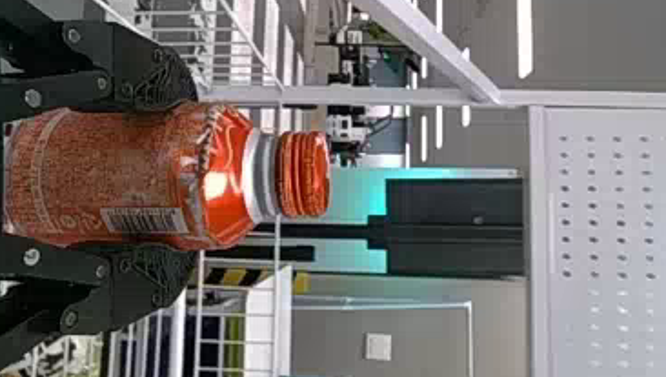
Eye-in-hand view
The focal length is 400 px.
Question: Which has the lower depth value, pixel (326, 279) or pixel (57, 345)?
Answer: Pixel (57, 345) is closest.

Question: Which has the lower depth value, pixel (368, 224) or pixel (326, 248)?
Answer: Pixel (368, 224) is closest.

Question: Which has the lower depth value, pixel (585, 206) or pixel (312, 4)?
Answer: Pixel (585, 206) is closest.

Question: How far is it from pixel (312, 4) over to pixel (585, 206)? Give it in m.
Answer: About 6.79 m apart.

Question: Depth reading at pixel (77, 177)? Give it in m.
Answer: I'd estimate 0.15 m.

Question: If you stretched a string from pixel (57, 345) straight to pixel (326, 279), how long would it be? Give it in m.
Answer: The distance is about 1.72 m.

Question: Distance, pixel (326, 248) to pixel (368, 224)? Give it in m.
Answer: Straight line: 0.87 m.

